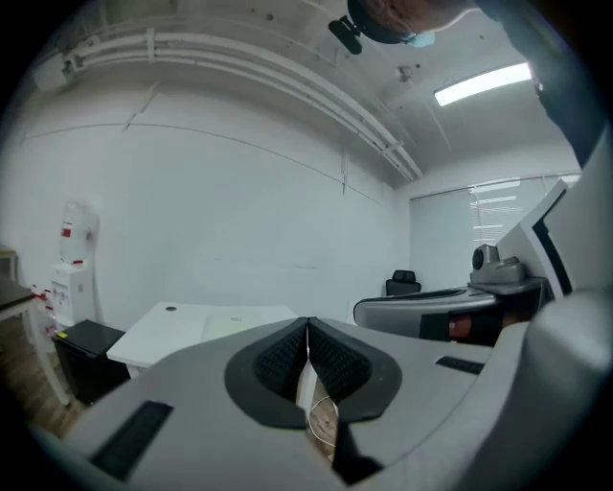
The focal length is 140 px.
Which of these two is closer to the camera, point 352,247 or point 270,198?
point 270,198

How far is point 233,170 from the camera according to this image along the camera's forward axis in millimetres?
1050

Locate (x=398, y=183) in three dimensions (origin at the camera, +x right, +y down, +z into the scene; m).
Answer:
(1.595, -1.071, 2.162)

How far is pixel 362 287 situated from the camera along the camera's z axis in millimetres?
1754

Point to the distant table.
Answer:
(162,330)

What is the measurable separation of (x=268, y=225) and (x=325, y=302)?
3.171 ft

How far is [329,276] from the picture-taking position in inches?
58.89

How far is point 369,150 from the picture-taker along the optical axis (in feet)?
6.465

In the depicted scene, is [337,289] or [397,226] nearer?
[337,289]

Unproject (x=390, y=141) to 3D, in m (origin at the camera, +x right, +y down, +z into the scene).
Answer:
(0.987, -1.233, 1.363)

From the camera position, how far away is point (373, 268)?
186.4cm

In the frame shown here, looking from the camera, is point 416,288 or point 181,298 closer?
point 181,298

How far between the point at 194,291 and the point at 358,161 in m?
2.371

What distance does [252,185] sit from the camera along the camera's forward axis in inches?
44.55

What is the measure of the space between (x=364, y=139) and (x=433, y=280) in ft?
6.677

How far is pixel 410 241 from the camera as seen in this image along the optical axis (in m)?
1.948

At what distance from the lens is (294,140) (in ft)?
4.373

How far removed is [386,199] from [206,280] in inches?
99.99
